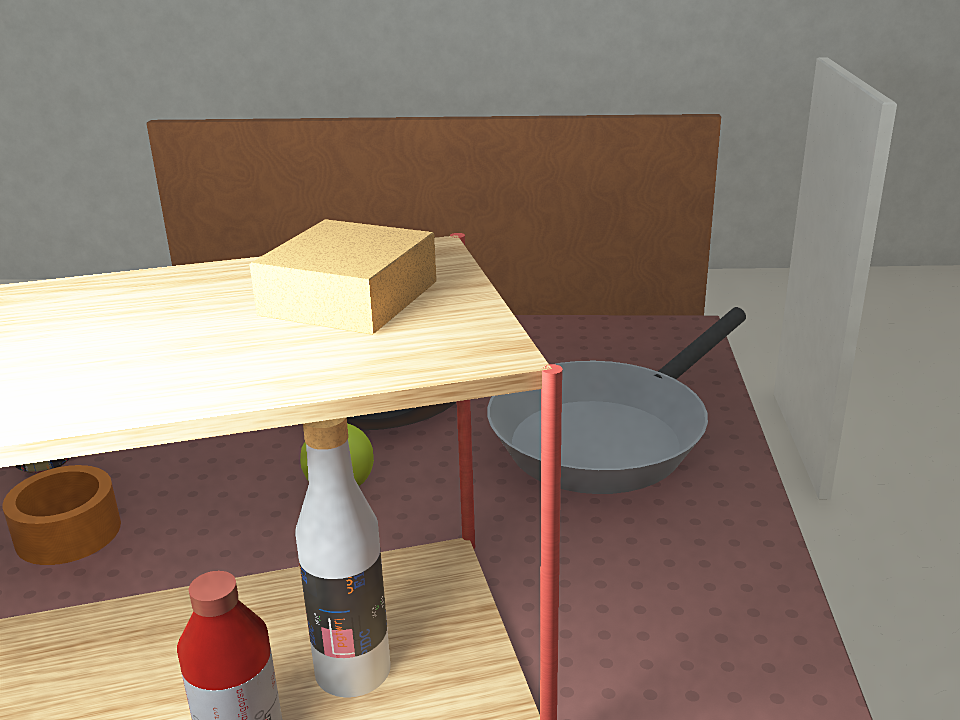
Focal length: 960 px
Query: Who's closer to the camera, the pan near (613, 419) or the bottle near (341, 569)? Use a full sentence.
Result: The nearer to the camera, of the pan near (613, 419) and the bottle near (341, 569), is the bottle.
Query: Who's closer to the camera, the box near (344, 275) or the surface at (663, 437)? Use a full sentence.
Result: The nearer to the camera, of the box near (344, 275) and the surface at (663, 437), is the box near (344, 275).
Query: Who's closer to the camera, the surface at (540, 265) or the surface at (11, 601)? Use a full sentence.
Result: The nearer to the camera, of the surface at (540, 265) and the surface at (11, 601), is the surface at (11, 601).
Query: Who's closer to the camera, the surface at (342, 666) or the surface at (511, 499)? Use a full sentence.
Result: The nearer to the camera, of the surface at (342, 666) and the surface at (511, 499), is the surface at (342, 666).
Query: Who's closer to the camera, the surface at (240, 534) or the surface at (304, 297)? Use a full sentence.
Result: The nearer to the camera, of the surface at (240, 534) and the surface at (304, 297), is the surface at (304, 297).
